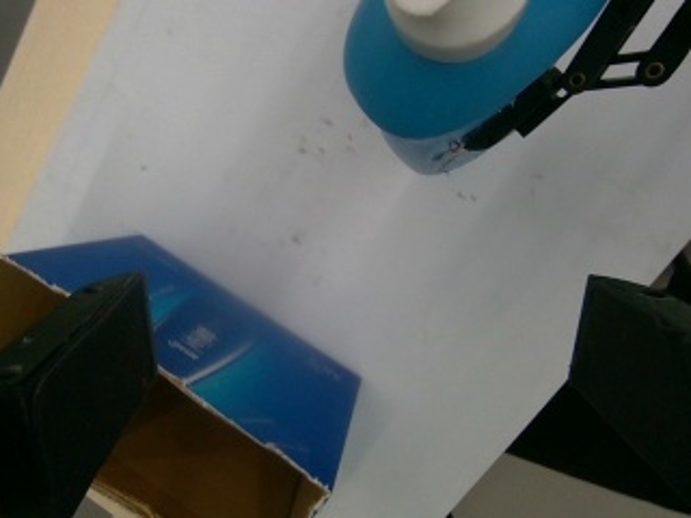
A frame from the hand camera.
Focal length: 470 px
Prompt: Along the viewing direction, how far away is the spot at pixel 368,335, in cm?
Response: about 41.9cm

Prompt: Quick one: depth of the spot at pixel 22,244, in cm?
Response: about 45.0cm

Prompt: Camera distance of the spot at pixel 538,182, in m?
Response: about 0.383m

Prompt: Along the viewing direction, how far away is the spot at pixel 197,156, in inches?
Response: about 16.2in

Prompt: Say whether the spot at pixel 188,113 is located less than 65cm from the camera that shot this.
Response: yes

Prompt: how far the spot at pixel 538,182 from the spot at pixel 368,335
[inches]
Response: about 7.4in

